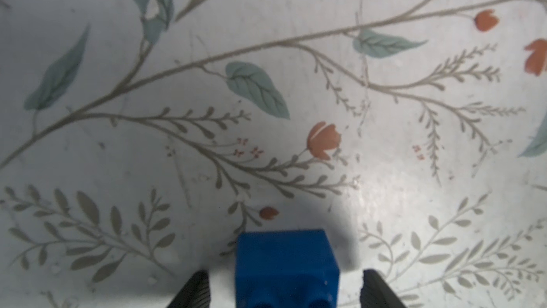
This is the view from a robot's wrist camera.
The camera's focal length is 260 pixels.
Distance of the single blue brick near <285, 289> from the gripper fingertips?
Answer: 0.7 in away.
